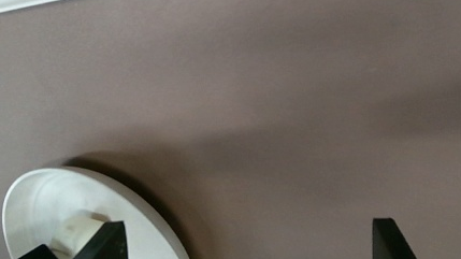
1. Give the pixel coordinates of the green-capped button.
I don't see the green-capped button anywhere in the frame.
